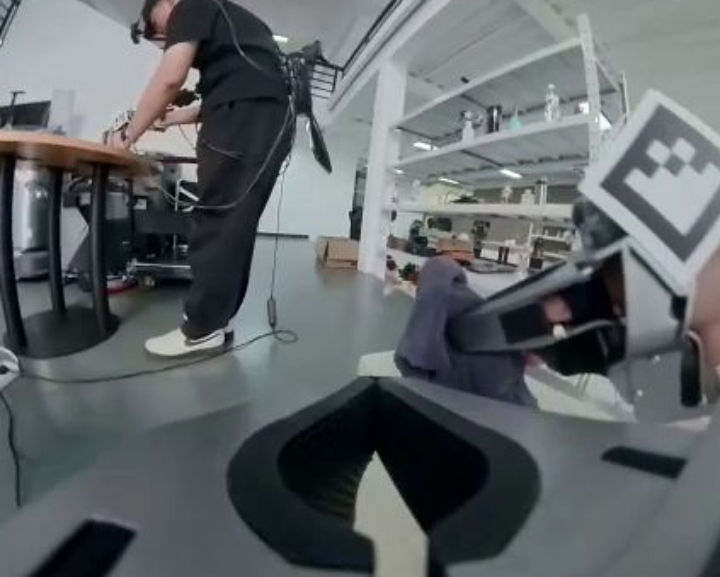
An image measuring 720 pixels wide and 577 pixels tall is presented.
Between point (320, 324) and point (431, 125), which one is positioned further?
point (431, 125)

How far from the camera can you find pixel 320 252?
9.682 ft

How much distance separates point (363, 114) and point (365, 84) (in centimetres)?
114.7

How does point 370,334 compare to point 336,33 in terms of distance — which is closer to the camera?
point 370,334

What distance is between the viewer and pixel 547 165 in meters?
1.461

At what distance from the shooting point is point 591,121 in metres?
0.707

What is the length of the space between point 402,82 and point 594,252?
121.29 inches

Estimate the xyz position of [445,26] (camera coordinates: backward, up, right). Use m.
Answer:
(-1.448, 2.216, 0.720)

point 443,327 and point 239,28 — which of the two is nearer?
point 443,327

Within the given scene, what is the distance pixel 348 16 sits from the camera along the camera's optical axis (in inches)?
148.21

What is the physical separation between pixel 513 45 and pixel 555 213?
233.5 cm

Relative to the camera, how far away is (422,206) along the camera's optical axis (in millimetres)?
1911

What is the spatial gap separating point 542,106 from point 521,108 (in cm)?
15.5

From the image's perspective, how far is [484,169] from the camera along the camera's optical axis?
6.431 feet

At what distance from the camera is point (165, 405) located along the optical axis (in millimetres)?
651

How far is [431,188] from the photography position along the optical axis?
200.7 cm

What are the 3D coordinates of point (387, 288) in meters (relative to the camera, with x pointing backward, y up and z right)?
(-2.235, -0.003, 0.237)
